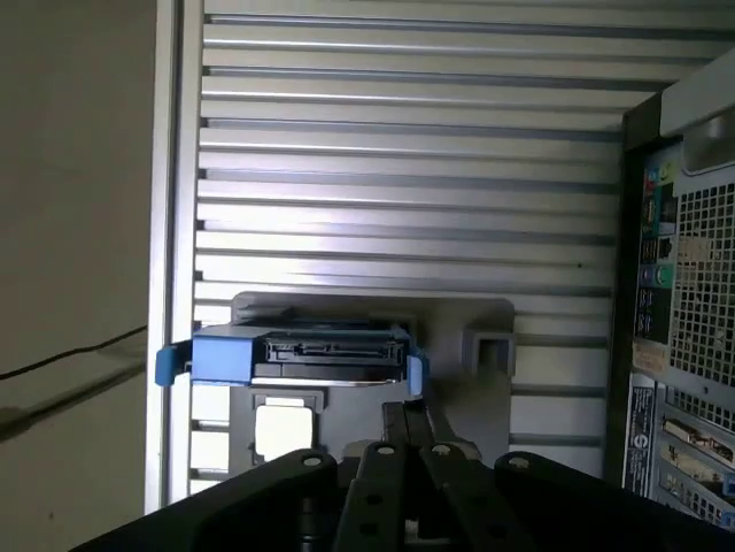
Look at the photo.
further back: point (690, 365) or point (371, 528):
point (690, 365)
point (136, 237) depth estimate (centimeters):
116.7
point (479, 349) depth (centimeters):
33.7
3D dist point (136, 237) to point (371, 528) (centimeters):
124.9
